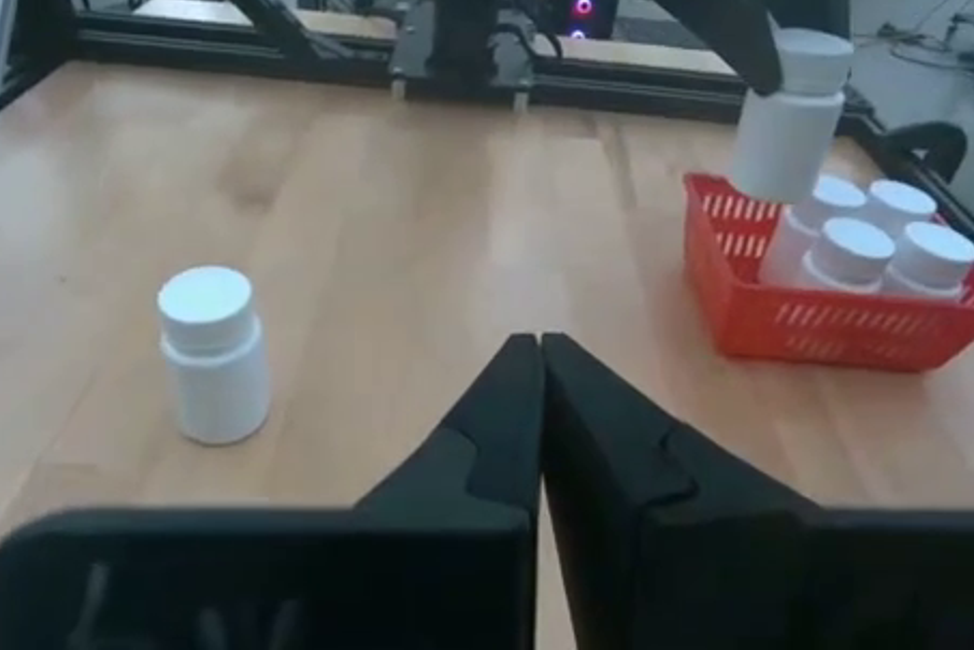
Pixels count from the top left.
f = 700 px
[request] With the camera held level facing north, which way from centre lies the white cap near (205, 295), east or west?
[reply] west
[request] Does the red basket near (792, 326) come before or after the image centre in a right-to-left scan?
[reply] before
